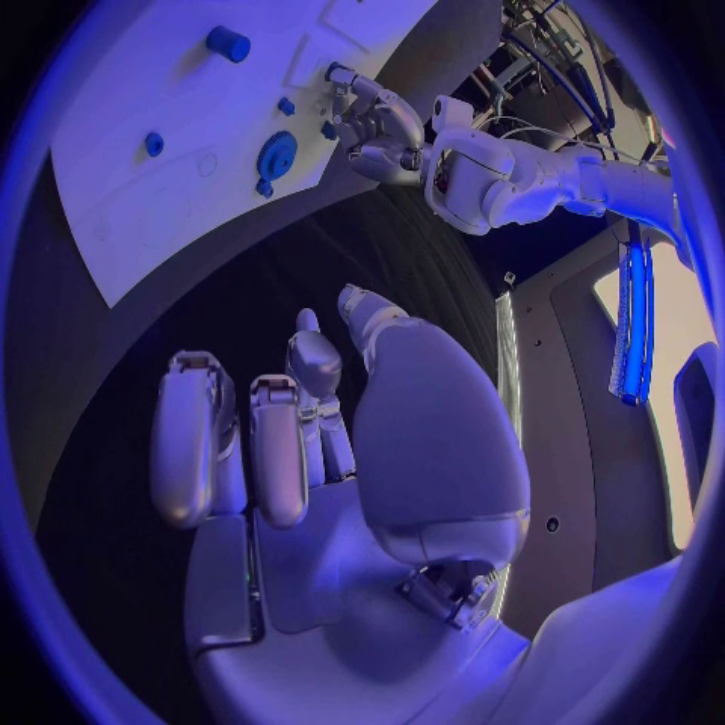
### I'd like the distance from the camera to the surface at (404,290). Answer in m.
About 1.06m.

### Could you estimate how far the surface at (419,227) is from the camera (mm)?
About 1440mm.

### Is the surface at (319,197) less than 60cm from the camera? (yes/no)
yes

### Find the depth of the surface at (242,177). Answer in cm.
Somewhere near 19cm.

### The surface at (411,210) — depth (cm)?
It's 145cm away.

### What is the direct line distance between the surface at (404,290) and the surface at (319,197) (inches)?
Roughly 28in in a straight line.

